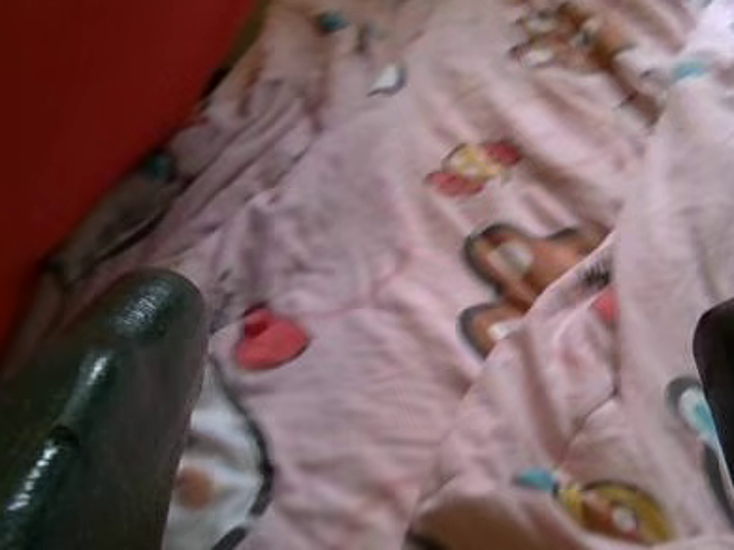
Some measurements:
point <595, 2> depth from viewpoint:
40.3 inches
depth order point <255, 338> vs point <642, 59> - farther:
Point <642, 59>
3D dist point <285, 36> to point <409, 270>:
17.4 inches
